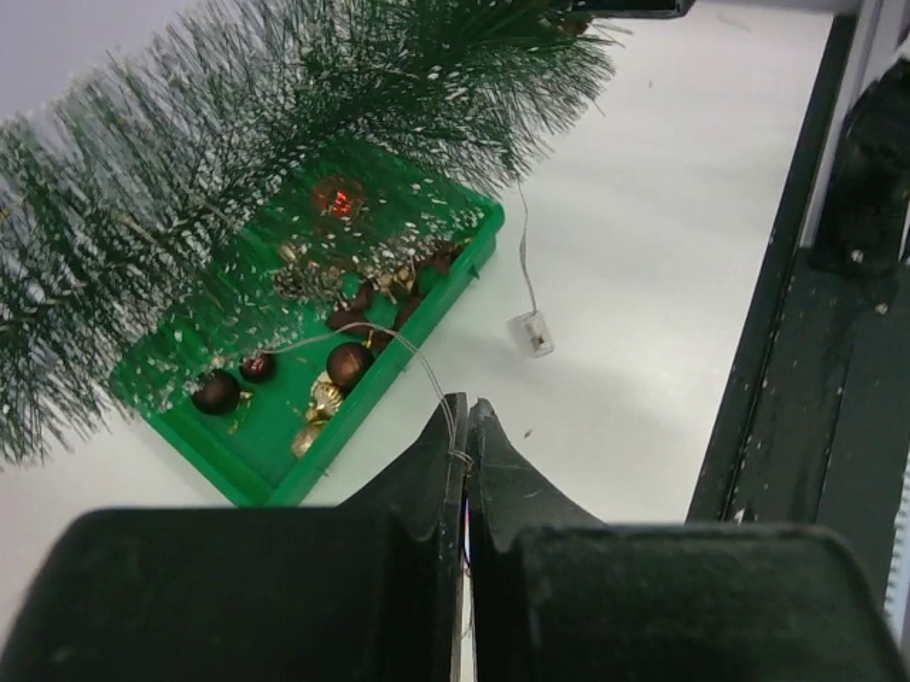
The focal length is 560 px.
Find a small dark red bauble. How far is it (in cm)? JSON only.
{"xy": [351, 358], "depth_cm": 53.2}
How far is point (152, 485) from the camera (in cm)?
56.5
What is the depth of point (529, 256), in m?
0.591
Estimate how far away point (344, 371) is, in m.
0.530
